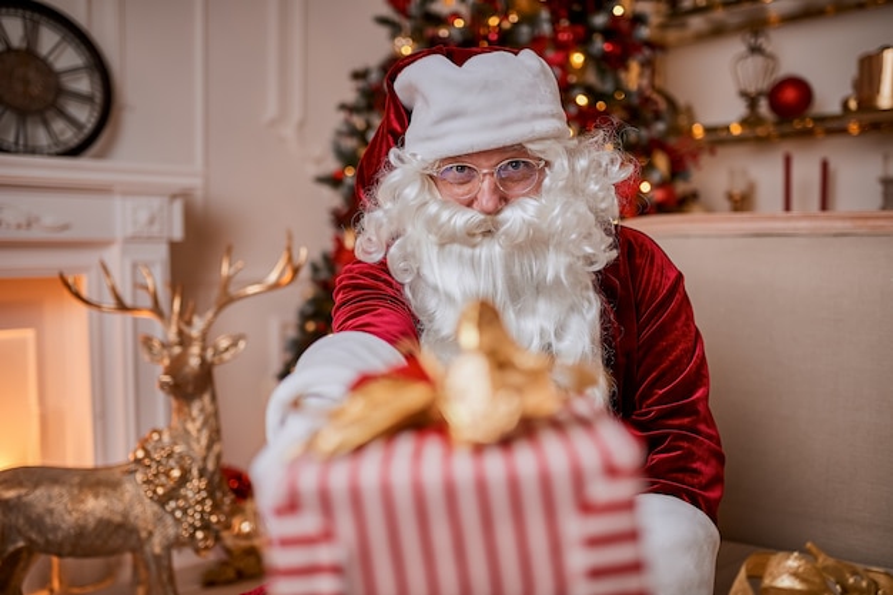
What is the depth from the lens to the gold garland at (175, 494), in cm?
186.8
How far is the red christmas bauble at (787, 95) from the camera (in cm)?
303.3
